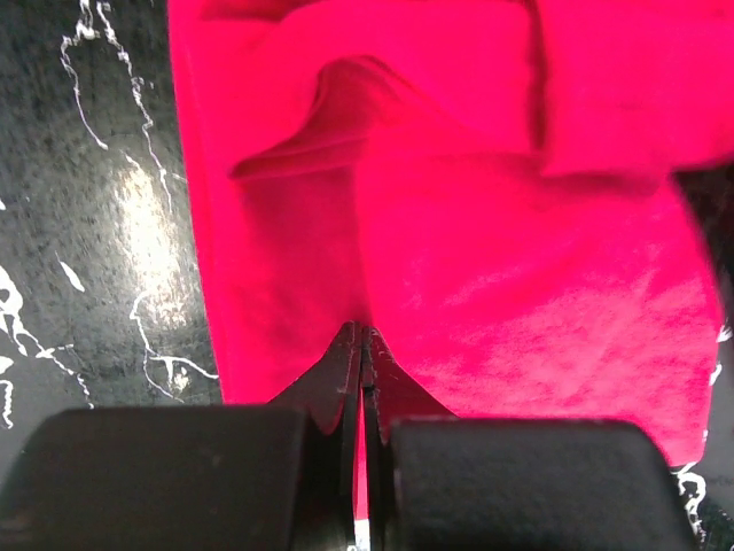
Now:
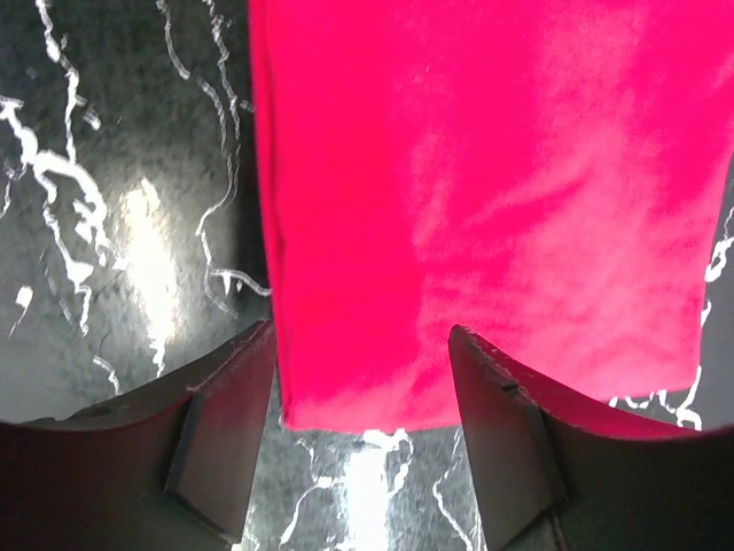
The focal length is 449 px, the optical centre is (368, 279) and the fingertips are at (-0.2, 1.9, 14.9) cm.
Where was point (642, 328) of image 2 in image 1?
[643, 404]
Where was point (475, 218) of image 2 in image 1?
[452, 300]
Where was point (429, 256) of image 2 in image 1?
[401, 339]
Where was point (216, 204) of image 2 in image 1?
[150, 287]
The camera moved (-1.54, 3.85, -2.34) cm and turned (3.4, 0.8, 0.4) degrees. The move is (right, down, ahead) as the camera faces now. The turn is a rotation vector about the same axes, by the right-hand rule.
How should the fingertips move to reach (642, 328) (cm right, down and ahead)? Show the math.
Match in image 1: (643, 404)
Lens distortion: small
With the camera's turn undone = (643, 404) rotated by (-3.4, -0.8, -0.4) degrees = (640, 430)
Parallax in y = 430 - 328 = 102 px
Pixels from centre = 430 - 279 = 151 px
Depth = (focal length × move down - pixels from centre × move ahead) / parallax = (449 × 3.85 - 151 × (-2.34)) / 102 = (1728.65 - (-353.34)) / 102 = 2081.99 / 102 = 20.4 cm
Right of the camera ≈ 12.6 cm
Down from the camera ≈ 2.3 cm
From the fingertips = (right, down, depth) - fingertips = (12.6, 2.3, 20.4) - (-0.2, 1.9, 14.9) = (12.8, 0.4, 5.5) cm
Between the fingers? no
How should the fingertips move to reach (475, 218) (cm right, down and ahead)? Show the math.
Match in image 1: (452, 300)
Lens distortion: small
With the camera's turn undone = (452, 300) rotated by (-3.4, -0.8, -0.4) degrees = (446, 326)
Parallax in y = 326 - 218 = 108 px
Pixels from centre = 326 - 279 = 47 px
Depth = (focal length × move down - pixels from centre × move ahead) / parallax = (449 × 3.85 - 47 × (-2.34)) / 108 = (1728.65 - (-109.98)) / 108 = 1838.63 / 108 = 17.0 cm
Right of the camera = (x - centre x) × depth / focal length = (475 - 368) × 17.0 / 449 = 4.1 cm
Down from the camera = (y - centre y) × depth / focal length = (218 - 279) × 17.0 / 449 = -2.3 cm
From the fingertips = (right, down, depth) - fingertips = (4.1, -2.3, 17.0) - (-0.2, 1.9, 14.9) = (4.3, -4.2, 2.1) cm
Between the fingers? no
